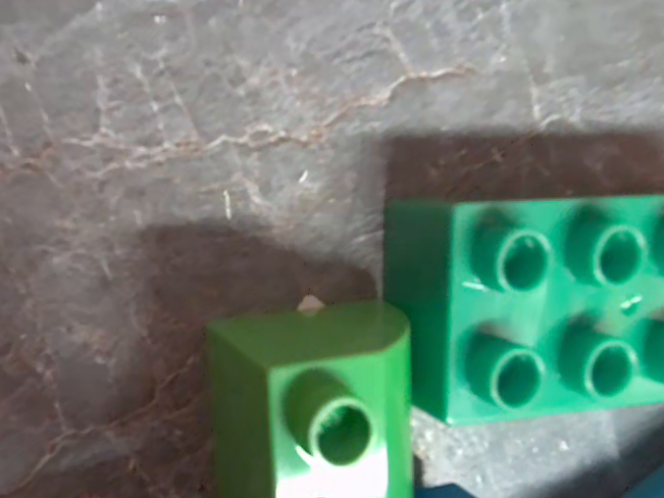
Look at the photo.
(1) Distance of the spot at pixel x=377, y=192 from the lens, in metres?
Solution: The depth is 0.120 metres.
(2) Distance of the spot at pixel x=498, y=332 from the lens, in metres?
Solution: The depth is 0.111 metres.
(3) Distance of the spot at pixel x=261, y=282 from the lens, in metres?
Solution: The depth is 0.112 metres.
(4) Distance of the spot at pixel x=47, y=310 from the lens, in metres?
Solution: The depth is 0.096 metres.
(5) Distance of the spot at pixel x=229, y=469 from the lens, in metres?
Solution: The depth is 0.102 metres.
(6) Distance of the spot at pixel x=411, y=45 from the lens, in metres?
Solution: The depth is 0.120 metres.
